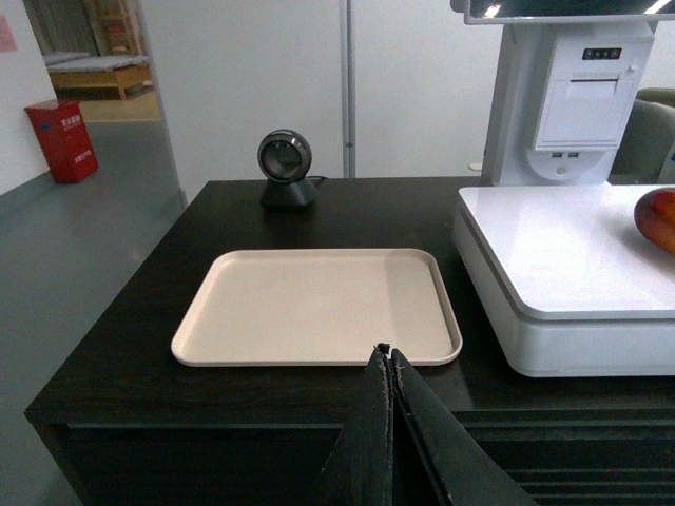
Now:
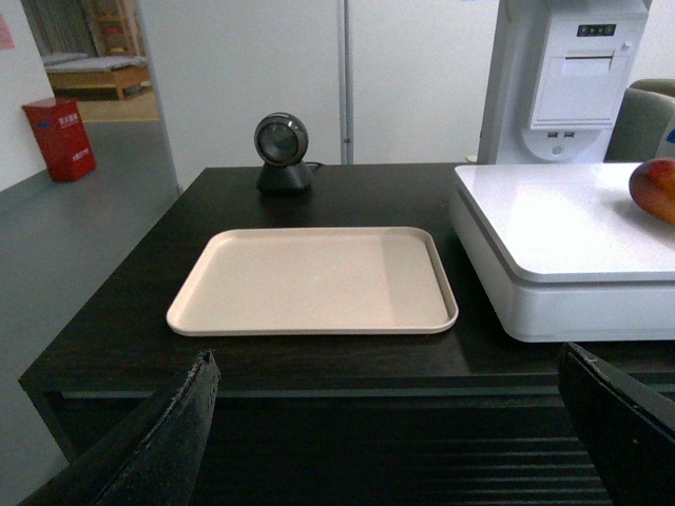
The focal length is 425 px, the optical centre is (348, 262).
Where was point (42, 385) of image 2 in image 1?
[48, 417]
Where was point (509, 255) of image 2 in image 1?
[514, 290]
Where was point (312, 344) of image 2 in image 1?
[317, 375]
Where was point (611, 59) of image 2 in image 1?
[616, 82]
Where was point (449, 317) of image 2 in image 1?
[454, 348]
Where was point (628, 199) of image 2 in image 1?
[632, 227]
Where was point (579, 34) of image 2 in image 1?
[585, 57]
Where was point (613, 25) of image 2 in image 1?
[618, 49]
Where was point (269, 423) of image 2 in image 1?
[274, 455]
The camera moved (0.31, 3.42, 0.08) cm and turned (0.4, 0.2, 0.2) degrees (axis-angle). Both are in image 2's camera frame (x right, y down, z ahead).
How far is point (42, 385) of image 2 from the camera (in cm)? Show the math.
Same point in image 1: (48, 417)
Lens distortion: small
With the camera's turn undone = (48, 417) rotated by (-0.4, -0.2, -0.2) degrees = (46, 422)
Parallax in y = 422 − 385 = 37 px
Pixels from centre = 422 − 262 = 160 px
Depth = (focal length × move down − pixels from centre × move ahead) / parallax = (425 × 3.42 − 160 × 0.08) / 37 = (1453.5 − 12.8) / 37 = 1440.7 / 37 = 38.9 cm
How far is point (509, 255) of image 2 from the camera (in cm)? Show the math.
Same point in image 1: (514, 290)
Lens distortion: small
With the camera's turn undone = (514, 290) rotated by (-0.4, -0.2, -0.2) degrees = (512, 292)
Parallax in y = 292 − 255 = 37 px
Pixels from centre = 292 − 262 = 30 px
Depth = (focal length × move down − pixels from centre × move ahead) / parallax = (425 × 3.42 − 30 × 0.08) / 37 = (1453.5 − 2.4) / 37 = 1451.1 / 37 = 39.2 cm
